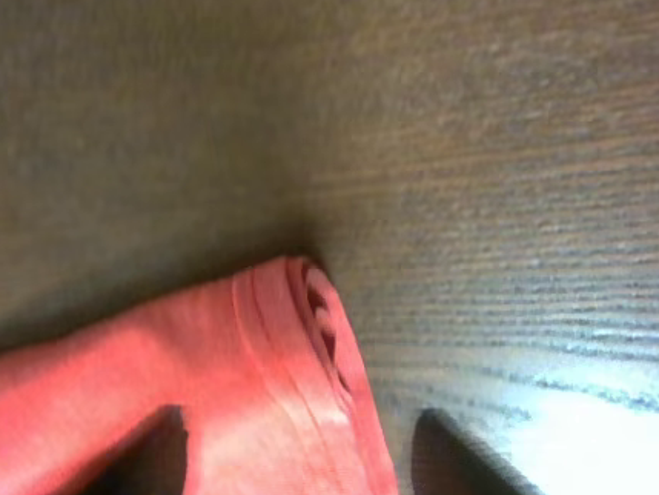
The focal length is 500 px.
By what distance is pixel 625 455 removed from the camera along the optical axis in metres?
0.141

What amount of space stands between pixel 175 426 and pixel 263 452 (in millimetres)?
58

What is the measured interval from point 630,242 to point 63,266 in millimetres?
161

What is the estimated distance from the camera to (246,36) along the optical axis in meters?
0.134

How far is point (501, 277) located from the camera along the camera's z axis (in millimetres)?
137

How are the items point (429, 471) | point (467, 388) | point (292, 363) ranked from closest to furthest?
point (429, 471)
point (292, 363)
point (467, 388)

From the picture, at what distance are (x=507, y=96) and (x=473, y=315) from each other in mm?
58

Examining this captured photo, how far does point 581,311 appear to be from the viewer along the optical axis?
5.36 inches

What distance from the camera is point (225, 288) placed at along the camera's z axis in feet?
0.413

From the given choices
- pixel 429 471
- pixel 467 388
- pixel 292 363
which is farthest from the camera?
pixel 467 388

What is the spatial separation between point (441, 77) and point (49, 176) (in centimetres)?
11.6

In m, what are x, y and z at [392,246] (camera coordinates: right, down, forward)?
(0.017, 0.000, 0.138)

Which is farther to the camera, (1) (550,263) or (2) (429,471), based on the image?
(1) (550,263)

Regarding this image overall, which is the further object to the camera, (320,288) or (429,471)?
(320,288)

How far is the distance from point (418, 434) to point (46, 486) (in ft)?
0.420

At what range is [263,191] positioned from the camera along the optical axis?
0.458 ft

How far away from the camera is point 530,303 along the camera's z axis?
13.7 cm

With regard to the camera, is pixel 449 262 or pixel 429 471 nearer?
pixel 429 471

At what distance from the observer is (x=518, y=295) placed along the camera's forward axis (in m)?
0.137

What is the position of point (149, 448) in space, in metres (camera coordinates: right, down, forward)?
(-0.027, 0.030, 0.072)

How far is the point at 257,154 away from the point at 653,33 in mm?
103

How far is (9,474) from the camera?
0.494 ft

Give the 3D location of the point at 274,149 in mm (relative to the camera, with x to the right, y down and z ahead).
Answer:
(-15, -27, 137)
